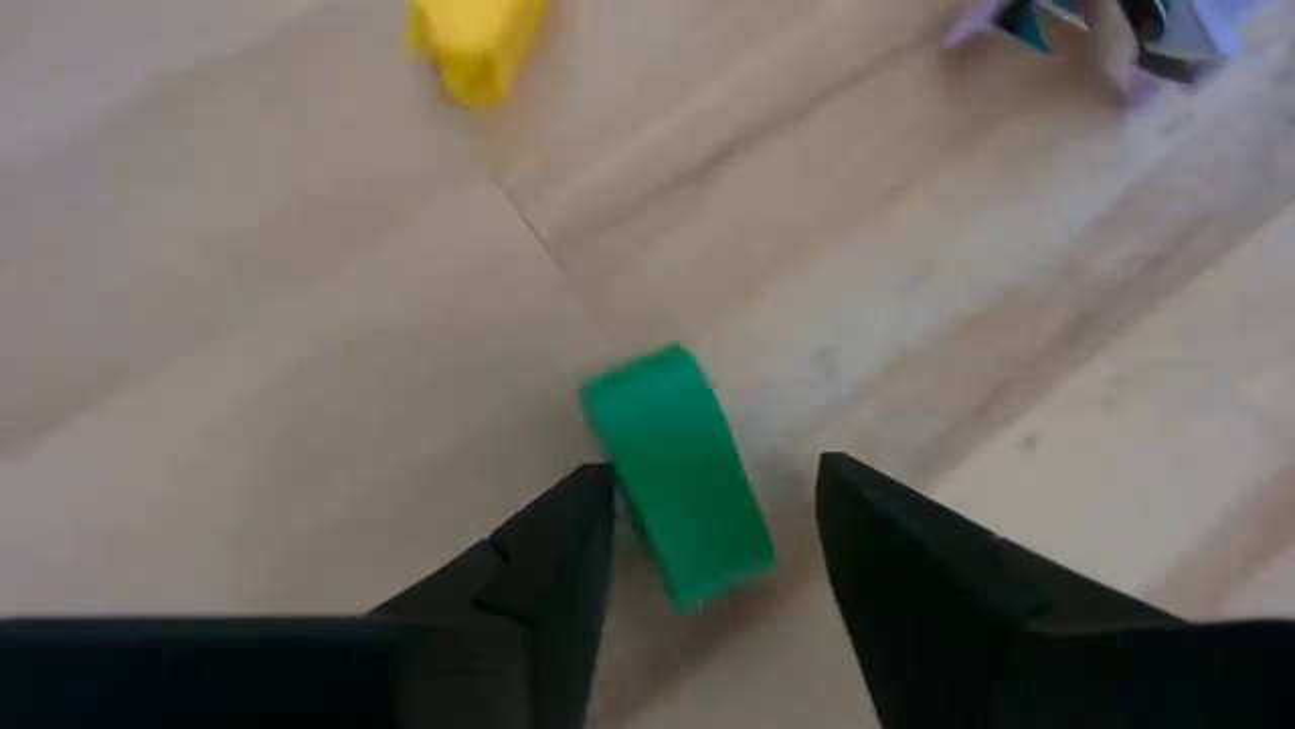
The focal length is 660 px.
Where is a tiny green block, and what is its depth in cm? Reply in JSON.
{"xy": [678, 476], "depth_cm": 9.5}
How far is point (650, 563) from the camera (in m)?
0.113
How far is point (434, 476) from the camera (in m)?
0.113
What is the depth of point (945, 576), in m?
0.067
